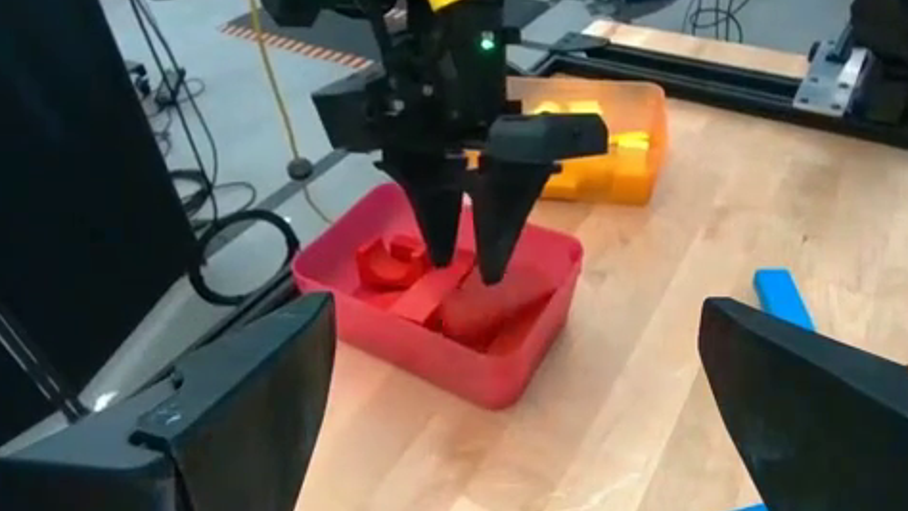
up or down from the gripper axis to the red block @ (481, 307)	Down.
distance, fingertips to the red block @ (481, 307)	0.339 m.
